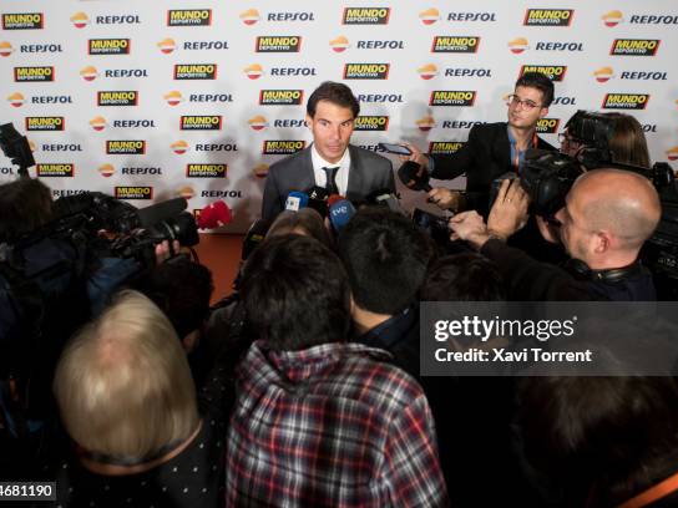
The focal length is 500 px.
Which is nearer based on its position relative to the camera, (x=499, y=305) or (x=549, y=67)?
(x=499, y=305)

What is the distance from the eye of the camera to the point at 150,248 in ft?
5.12

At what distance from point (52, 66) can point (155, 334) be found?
11.5ft

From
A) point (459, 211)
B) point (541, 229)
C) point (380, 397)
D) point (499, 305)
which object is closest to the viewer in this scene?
point (380, 397)

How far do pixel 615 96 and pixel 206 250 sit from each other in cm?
321

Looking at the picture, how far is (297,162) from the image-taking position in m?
2.33

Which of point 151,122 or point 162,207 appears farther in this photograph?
point 151,122

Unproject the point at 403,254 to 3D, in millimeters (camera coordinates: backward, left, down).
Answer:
(-1206, -154, 2)

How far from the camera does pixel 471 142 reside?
2.77m

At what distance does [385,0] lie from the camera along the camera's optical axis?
3.43 meters

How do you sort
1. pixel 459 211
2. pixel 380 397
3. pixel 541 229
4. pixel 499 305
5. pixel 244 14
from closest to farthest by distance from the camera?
pixel 380 397 < pixel 499 305 < pixel 541 229 < pixel 459 211 < pixel 244 14

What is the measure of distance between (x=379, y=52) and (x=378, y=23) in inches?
7.6

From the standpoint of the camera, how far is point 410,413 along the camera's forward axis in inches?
36.0

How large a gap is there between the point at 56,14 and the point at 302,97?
178 cm

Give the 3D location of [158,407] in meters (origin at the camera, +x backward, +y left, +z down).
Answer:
(-0.95, 0.33, 0.29)

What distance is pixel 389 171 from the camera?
2413 mm

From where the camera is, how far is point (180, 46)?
3586mm

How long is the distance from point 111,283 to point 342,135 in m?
1.17

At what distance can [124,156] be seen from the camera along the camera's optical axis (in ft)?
12.9

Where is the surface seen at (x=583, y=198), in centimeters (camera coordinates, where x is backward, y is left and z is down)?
(-137, -67, -15)

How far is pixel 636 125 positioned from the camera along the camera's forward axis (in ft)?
6.49

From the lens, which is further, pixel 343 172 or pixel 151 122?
pixel 151 122

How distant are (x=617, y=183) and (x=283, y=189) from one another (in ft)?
4.64
